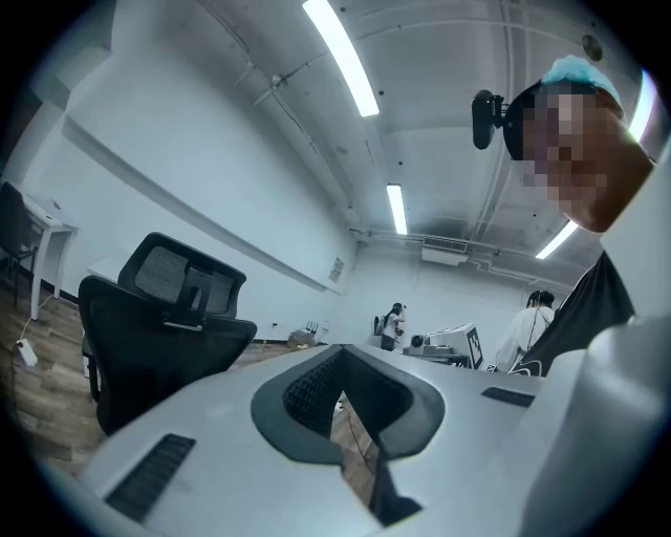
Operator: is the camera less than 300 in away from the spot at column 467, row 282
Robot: yes
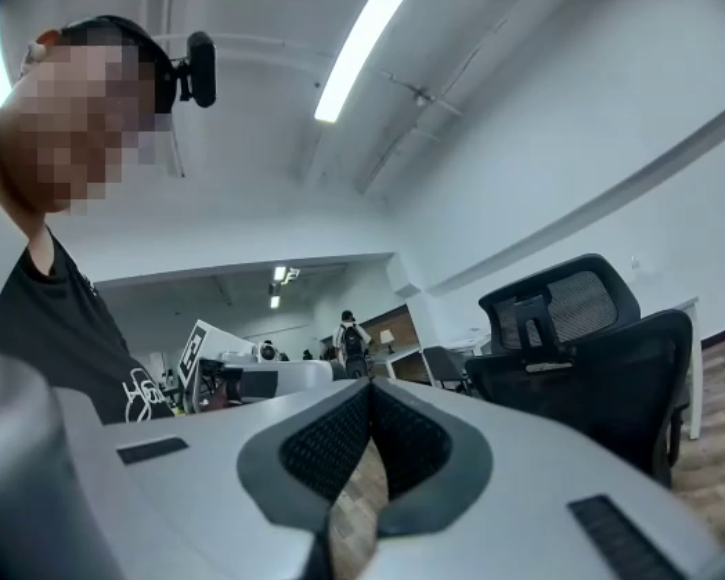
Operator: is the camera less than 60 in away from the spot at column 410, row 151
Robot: no
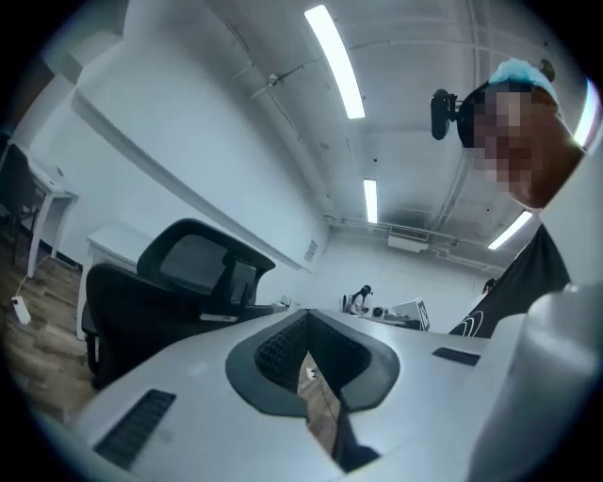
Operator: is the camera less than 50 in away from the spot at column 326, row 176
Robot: no
